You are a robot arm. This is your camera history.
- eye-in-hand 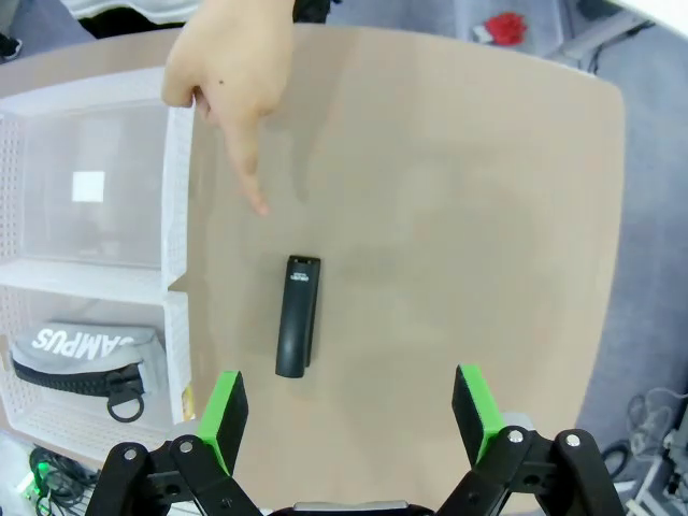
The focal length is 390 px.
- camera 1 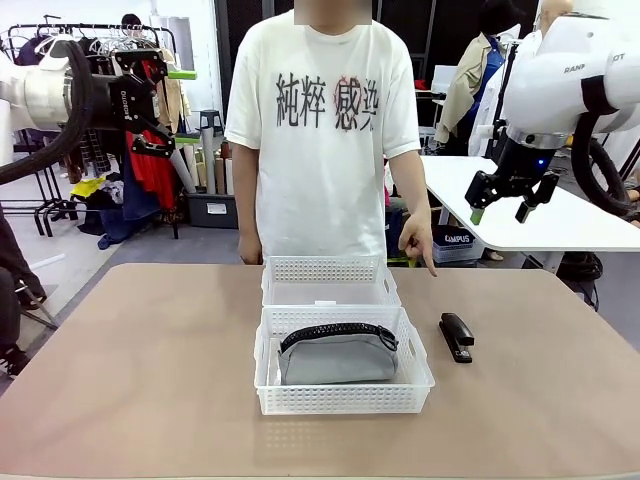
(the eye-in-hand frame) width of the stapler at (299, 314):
3.1cm
